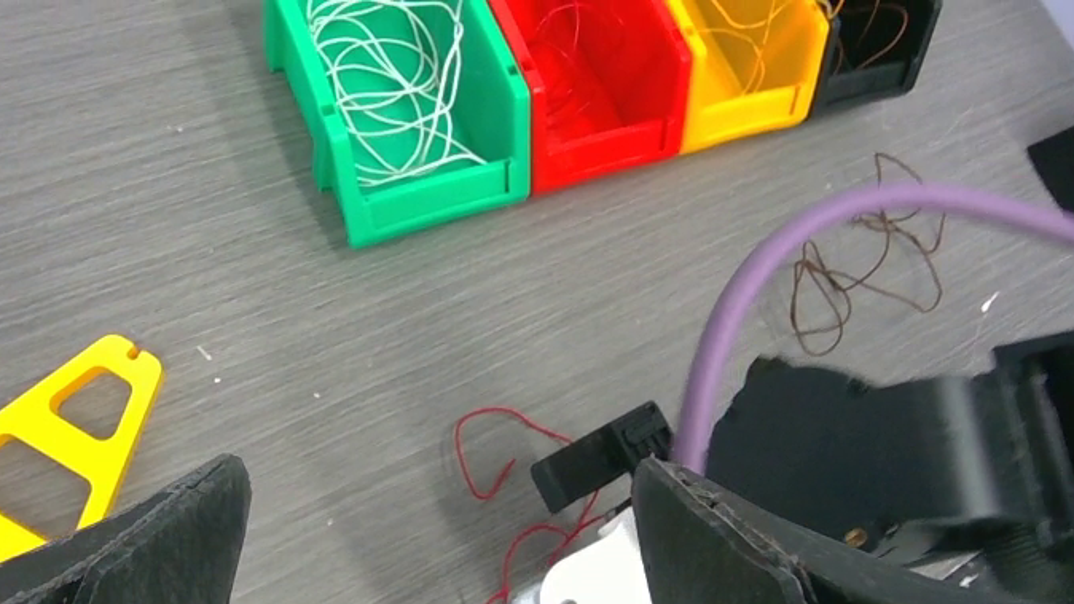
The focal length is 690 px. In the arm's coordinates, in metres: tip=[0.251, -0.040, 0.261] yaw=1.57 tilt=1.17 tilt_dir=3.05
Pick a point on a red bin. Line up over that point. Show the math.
Red bin: pixel (601, 51)
Going straight down, the gripper lands at: (352, 543)
Error right in the picture ≈ 0.161 m
Error up in the picture ≈ 0.349 m
Picture right, in the arm's axes = (cos(yaw), sin(yaw)) = (cos(1.57), sin(1.57)) = (0.001, 1.000)
Picture up, in the arm's axes = (-sin(yaw), cos(yaw)) = (-1.000, 0.001)
Move = error right × picture right + error up × picture up = 0.161 × (0.001, 1.000) + 0.349 × (-1.000, 0.001) = (-0.349, 0.161) m
Goal = tip + move = (0.251, -0.040) + (-0.349, 0.161) = (-0.098, 0.121) m
Length of the move = √((-0.349)² + 0.161²) = 0.384 m
Lined up before moving (within 0.02 m)? 0.384 ≥ 0.02, so no
